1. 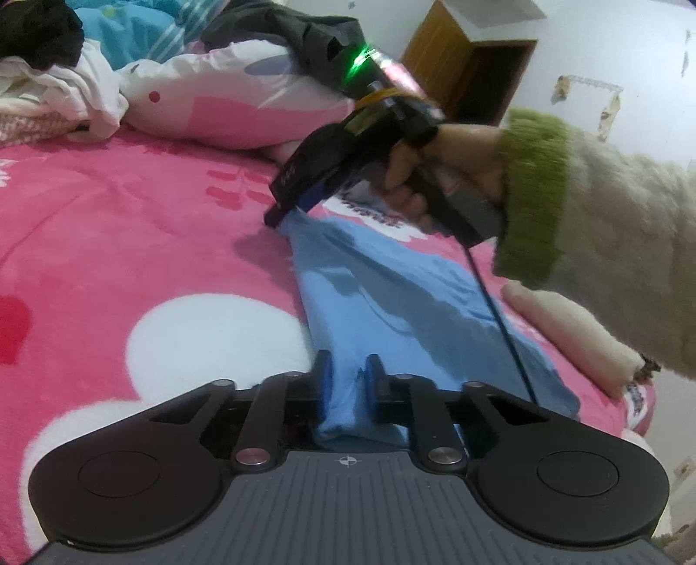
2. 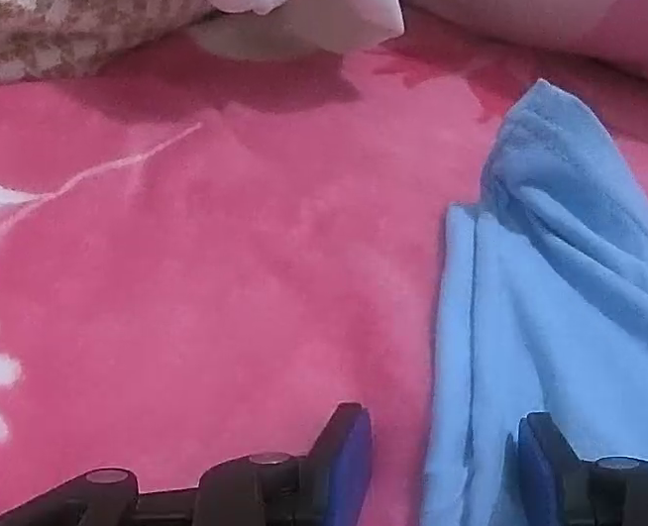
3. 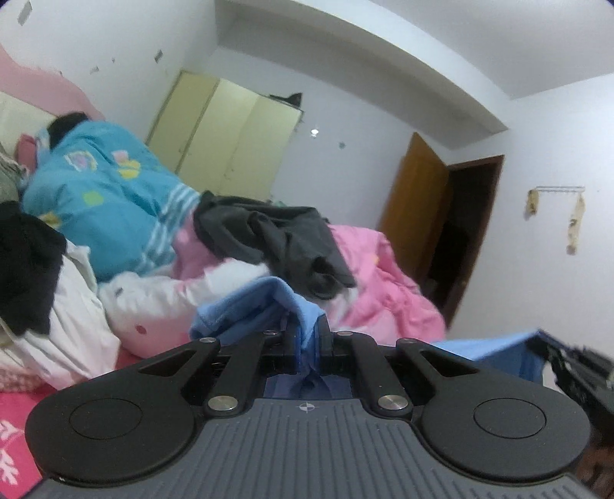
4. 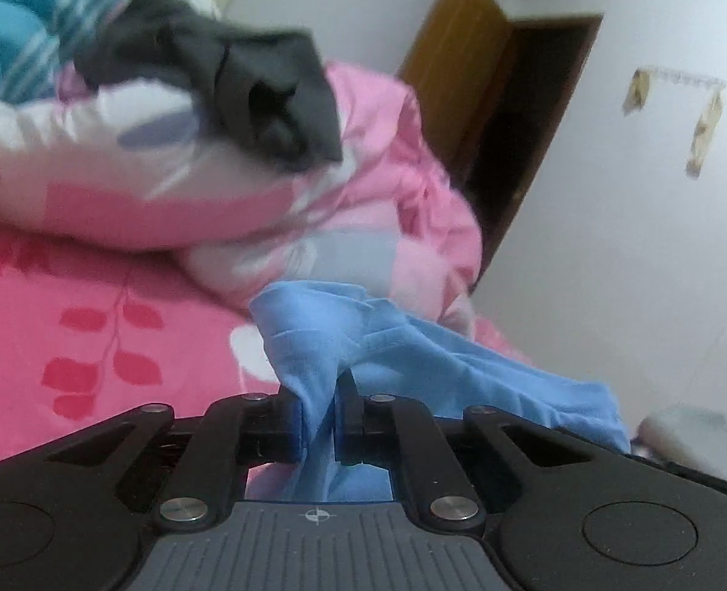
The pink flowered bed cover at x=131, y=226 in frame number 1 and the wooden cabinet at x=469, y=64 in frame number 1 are 290.7 centimetres apart.
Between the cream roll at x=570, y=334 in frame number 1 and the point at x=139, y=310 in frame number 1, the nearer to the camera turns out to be the point at x=139, y=310 in frame number 1.
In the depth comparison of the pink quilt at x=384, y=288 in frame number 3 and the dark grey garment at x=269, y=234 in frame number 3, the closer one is the dark grey garment.
